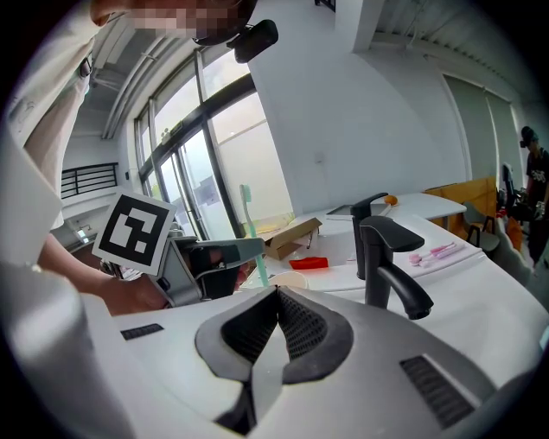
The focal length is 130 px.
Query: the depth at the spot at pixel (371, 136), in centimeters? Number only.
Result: 93.7
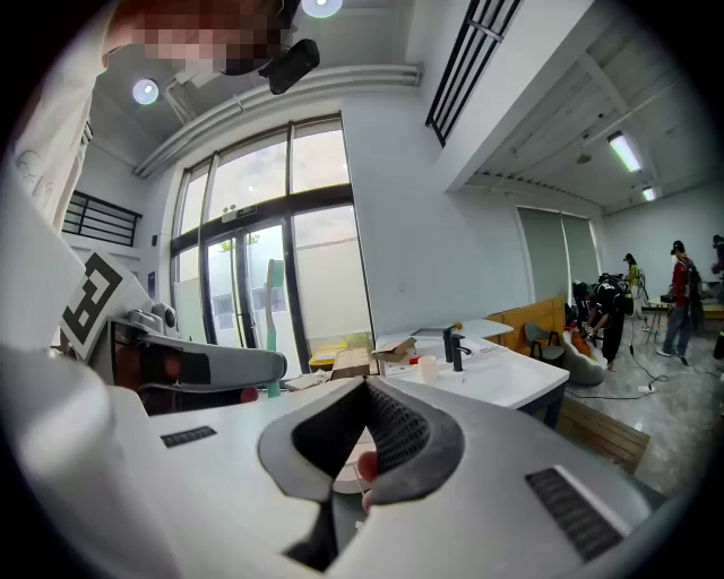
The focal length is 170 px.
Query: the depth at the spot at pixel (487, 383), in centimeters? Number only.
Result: 58.2
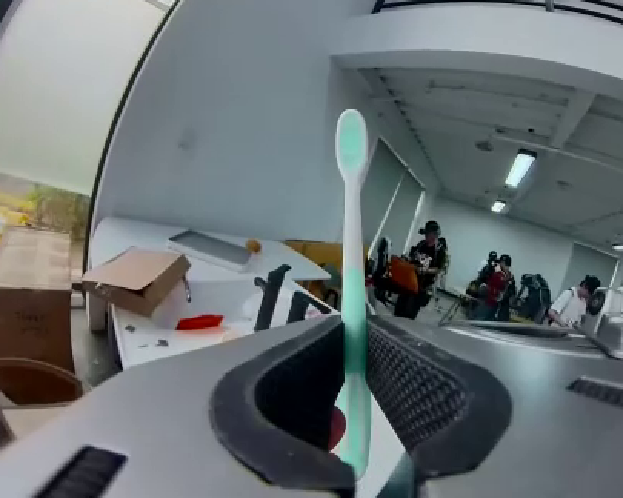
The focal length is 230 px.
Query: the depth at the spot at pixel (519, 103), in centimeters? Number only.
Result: 134.4
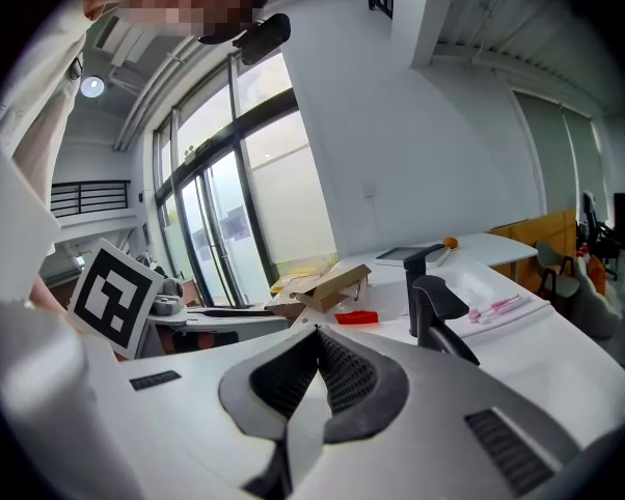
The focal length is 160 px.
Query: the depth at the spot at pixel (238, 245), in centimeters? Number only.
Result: 213.0
